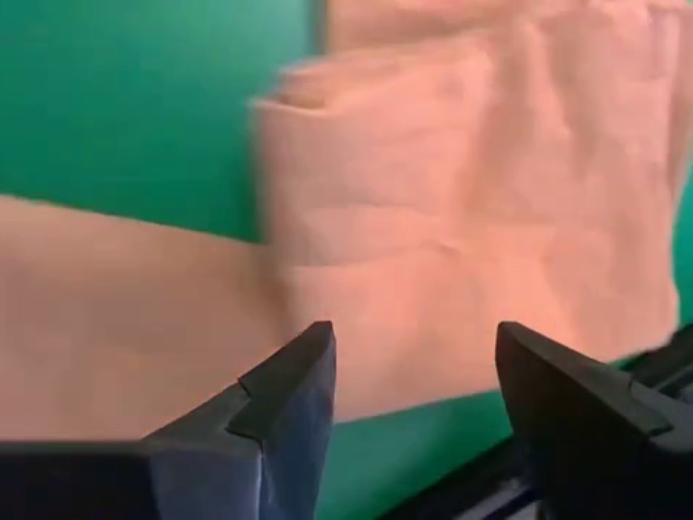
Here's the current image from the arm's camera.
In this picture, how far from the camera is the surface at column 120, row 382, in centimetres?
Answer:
14.6 centimetres
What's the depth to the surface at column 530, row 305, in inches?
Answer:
6.4 inches
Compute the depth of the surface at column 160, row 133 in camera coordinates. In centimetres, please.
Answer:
13.4 centimetres
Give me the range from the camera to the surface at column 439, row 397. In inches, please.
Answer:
6.4 inches
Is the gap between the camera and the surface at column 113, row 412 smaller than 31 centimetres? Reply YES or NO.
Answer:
YES
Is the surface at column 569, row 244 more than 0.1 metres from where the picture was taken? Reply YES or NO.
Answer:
YES
